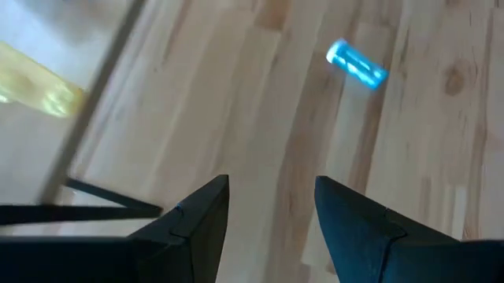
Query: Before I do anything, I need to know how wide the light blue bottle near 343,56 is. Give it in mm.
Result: roughly 22 millimetres
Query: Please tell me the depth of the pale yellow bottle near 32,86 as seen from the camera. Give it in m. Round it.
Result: roughly 0.16 metres
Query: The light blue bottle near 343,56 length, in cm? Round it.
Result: roughly 7 centimetres
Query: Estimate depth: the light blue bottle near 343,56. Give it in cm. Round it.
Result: roughly 28 centimetres
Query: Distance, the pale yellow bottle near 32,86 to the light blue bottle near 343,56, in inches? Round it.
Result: roughly 11 inches
